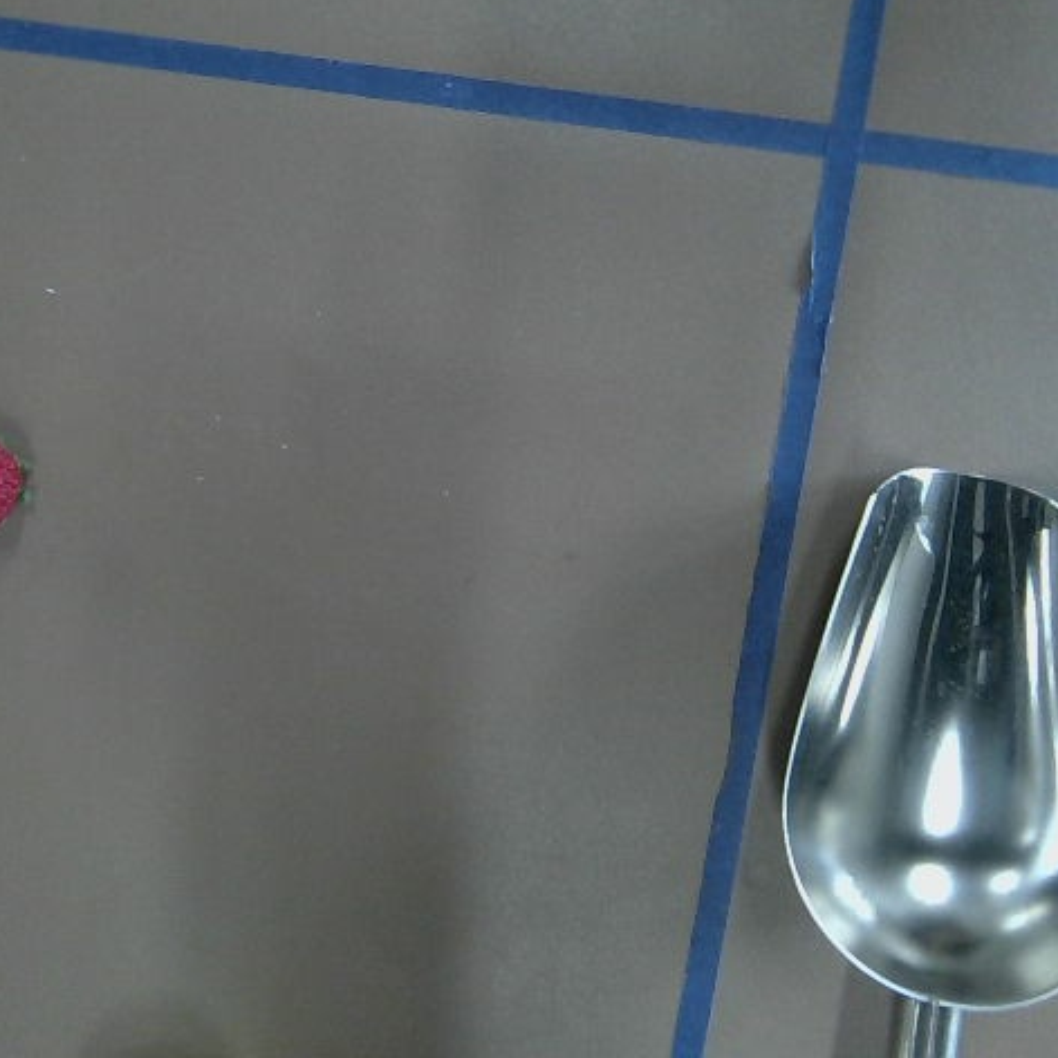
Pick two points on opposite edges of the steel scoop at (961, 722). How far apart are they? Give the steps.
True size ≈ 15.2 cm
Endpoints: (961, 476), (961, 1009)
Size in pixels = 1009 - 476 = 533 px
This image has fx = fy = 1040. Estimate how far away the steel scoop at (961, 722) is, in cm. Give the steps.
Distance = focal length * true size / size in pixels = 1040 * 15.2 / 533 = 29.7 cm
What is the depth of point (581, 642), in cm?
32.8
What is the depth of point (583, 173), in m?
0.32
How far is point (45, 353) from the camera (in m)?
0.34
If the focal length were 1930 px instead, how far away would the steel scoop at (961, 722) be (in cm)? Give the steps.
Distance = focal length * true size / size in pixels = 1930 * 15.2 / 533 = 55.0 cm
